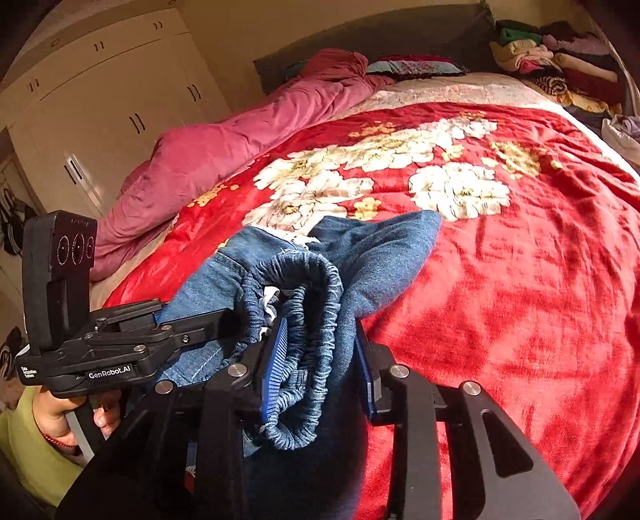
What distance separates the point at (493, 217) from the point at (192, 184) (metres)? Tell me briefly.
Estimated: 0.593 m.
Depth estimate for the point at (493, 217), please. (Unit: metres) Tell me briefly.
Somewhere near 0.170 m.
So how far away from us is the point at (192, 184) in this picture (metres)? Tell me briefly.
Close to 0.519 m.
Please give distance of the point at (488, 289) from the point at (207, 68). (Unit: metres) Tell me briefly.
About 3.283 m.
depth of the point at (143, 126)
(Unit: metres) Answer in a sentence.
Its depth is about 1.632 m.
